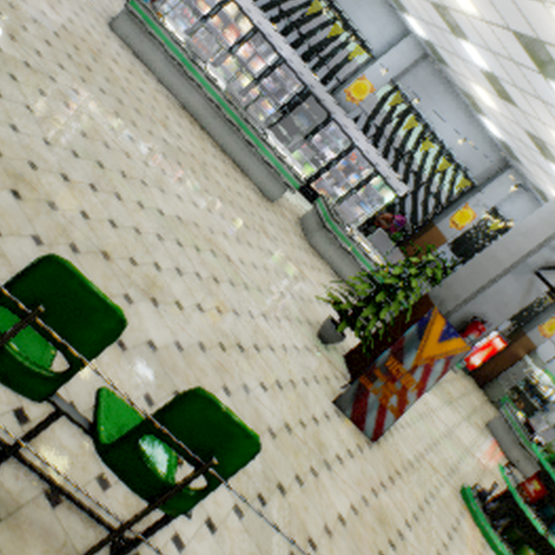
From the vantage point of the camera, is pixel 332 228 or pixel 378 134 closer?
pixel 332 228

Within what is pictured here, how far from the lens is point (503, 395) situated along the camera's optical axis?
22.8 meters

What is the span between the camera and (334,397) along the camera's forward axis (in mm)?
8904

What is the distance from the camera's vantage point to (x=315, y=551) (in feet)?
19.3

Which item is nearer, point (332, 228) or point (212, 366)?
point (212, 366)

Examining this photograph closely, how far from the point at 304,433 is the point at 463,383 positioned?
1431 centimetres

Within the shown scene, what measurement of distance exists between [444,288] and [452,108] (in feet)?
33.7

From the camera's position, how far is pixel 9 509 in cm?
336

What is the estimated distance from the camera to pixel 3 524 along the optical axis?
328 centimetres

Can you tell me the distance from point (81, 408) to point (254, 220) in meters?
7.41

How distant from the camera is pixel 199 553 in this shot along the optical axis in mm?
4485

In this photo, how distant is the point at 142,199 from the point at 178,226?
63 cm

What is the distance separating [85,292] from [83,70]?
21.9 ft

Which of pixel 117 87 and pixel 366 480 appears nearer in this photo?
pixel 366 480

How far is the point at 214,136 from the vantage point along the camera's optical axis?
12866 mm

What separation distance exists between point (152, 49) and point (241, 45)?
15.0ft

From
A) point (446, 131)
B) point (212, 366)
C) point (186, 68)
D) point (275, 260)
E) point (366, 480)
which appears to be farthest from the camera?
point (446, 131)

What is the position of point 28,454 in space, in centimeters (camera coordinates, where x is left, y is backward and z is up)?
(128, -366, -85)

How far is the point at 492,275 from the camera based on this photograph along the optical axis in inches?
377

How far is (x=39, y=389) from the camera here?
9.66 ft

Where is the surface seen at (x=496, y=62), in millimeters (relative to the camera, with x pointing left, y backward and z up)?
(-3990, -11974, 3970)

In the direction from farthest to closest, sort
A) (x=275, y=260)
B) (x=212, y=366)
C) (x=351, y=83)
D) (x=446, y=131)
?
(x=446, y=131), (x=351, y=83), (x=275, y=260), (x=212, y=366)

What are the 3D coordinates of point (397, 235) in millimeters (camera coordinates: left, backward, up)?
(-3410, -19846, 1393)
